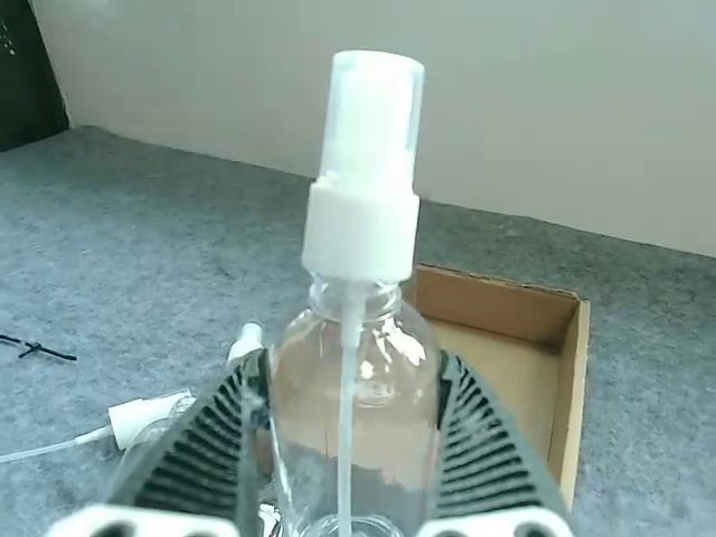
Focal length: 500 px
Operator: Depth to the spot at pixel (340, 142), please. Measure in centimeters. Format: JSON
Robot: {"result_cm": 9.2}
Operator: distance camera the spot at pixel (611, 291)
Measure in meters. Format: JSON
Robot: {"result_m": 0.377}
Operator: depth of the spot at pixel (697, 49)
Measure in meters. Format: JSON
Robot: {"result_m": 0.351}
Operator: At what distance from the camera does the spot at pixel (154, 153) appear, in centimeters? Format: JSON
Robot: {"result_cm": 61.3}
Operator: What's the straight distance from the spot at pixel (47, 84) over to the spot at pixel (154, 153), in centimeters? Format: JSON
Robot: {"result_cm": 19.2}
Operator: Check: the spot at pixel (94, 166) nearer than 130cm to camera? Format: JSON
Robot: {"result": true}
